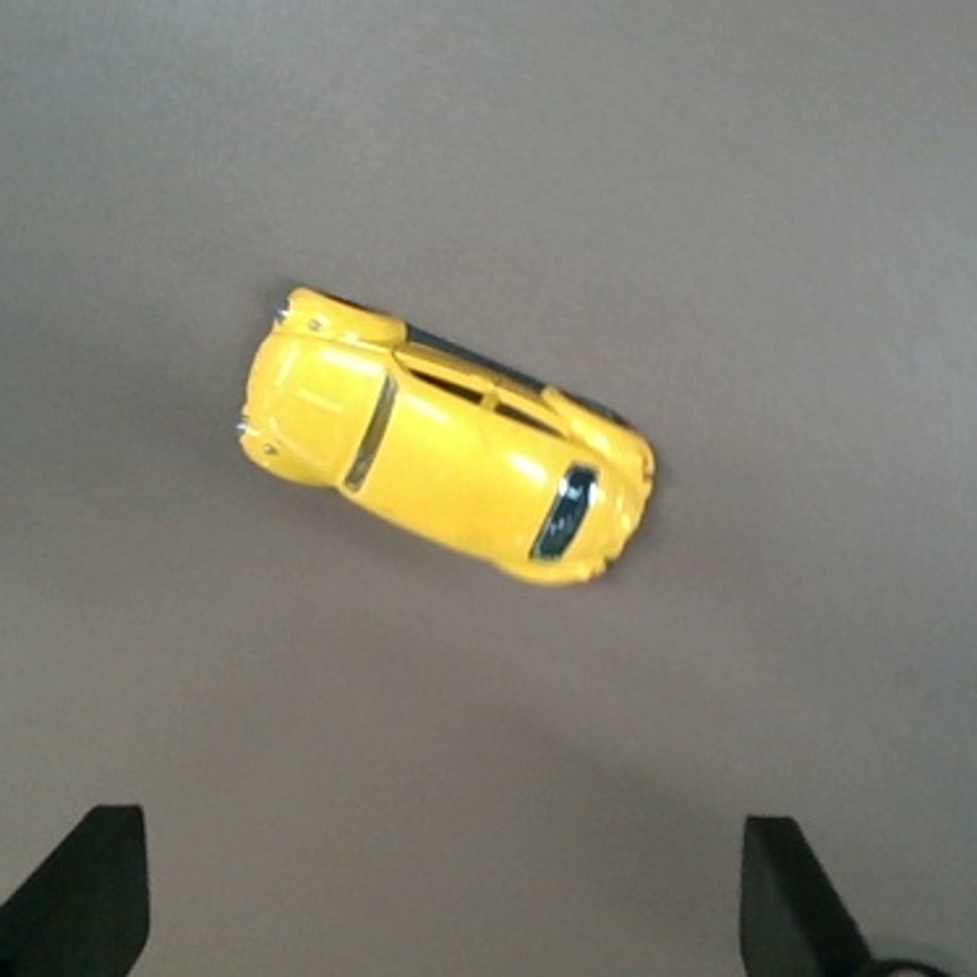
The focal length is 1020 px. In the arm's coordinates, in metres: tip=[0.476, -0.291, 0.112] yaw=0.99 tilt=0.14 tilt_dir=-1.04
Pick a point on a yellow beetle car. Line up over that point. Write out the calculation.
Yellow beetle car: pixel (510, 471)
Going straight down, the gripper lands at: (498, 623)
Gap right in the image ≈ 0.007 m
Gap up in the image ≈ 0.050 m
Image right, in the arm's axes = (cos(yaw), sin(yaw)) = (cos(0.99), sin(0.99)) = (0.549, 0.836)
Image up, in the arm's axes = (-sin(yaw), cos(yaw)) = (-0.836, 0.549)
Move = gap right × image right + gap up × image up = 0.007 × (0.549, 0.836) + 0.050 × (-0.836, 0.549) = (-0.038, 0.033) m
Target = tip + move = (0.476, -0.291) + (-0.038, 0.033) = (0.438, -0.258) m
Length of the move = √((-0.038)² + 0.033²) = 0.050 m
Already lined up (within 0.02 m)? 0.050 ≥ 0.02, so no
